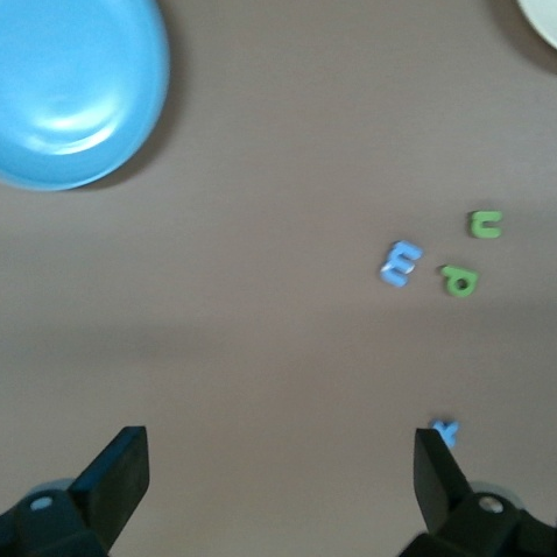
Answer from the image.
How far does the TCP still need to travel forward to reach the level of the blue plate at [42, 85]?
roughly 0.227 m
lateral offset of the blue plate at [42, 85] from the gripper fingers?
left by 0.212 m
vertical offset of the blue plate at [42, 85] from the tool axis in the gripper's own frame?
up by 0.207 m
